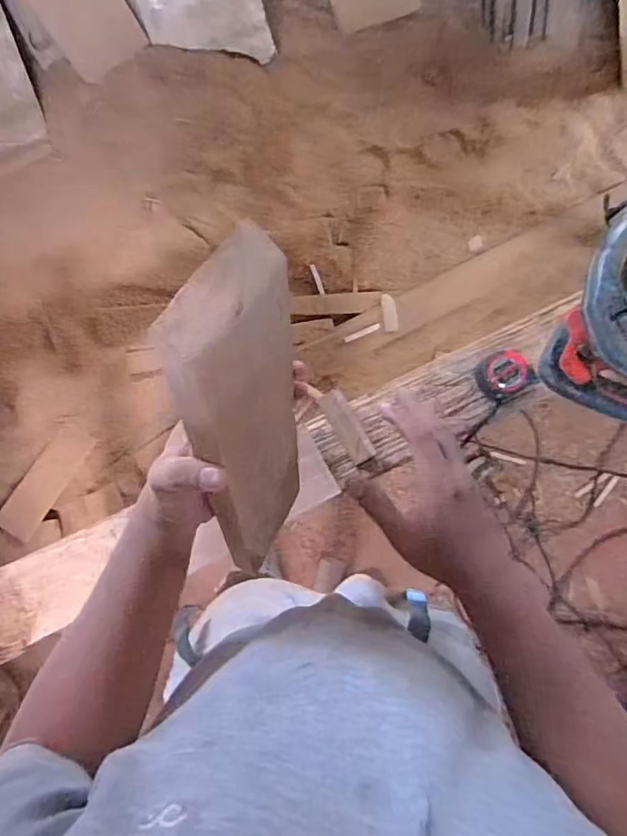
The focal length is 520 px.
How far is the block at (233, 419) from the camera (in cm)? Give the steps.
Opposite edges: (238, 228), (256, 572)
True span ≈ 27.7 cm
Span in pixels = √((256 − 238)² + (572 − 228)²) = 344 px
Distance = focal length × true span / span in pixels = 520 × 27.7 / 344 = 41.9 cm
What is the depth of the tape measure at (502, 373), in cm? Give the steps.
Opposite edges: (479, 390), (528, 360)
True span ≈ 8.1 cm
Span in pixels = √((528 − 479)² + (390 − 360)²) = 57 px
Distance = focal length × true span / span in pixels = 520 × 8.1 / 57 = 73.9 cm
